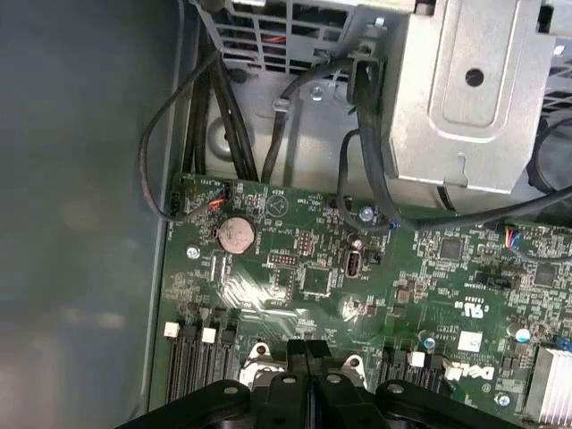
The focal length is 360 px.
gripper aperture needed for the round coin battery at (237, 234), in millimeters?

20 millimeters

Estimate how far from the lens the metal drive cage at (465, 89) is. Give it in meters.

0.116 meters

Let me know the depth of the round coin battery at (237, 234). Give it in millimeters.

199 millimeters

